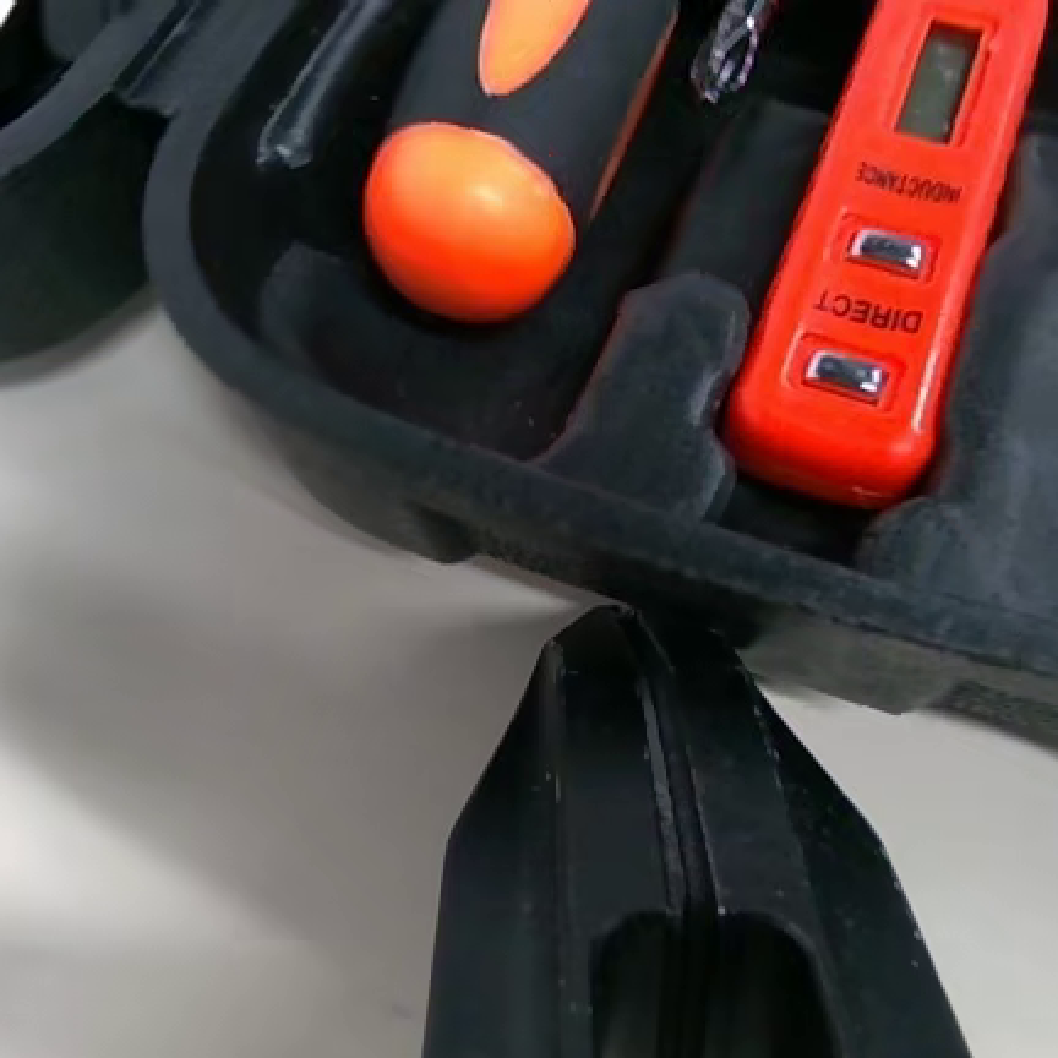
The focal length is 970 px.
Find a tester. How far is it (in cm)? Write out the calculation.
Location: (880, 243)
Edges: (799, 213), (978, 261)
Span in the image = √((978 - 799)² + (261 - 213)²) = 185 px
Actual span ≈ 1.7 cm
Depth = focal length × actual span / span in the image = 970 × 1.7 / 185 = 8.9 cm
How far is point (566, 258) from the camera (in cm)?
10.1
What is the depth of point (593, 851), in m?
0.06
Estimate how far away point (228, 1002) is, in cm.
9.0
